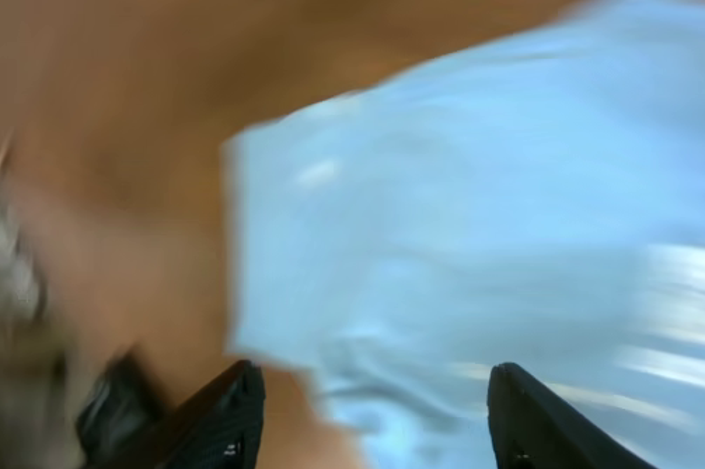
- the cloth near (541, 207) lateral offset (centimeters; count left as positive): -10
- tool tip to the cloth near (541, 207) along axis (centimeters): 18
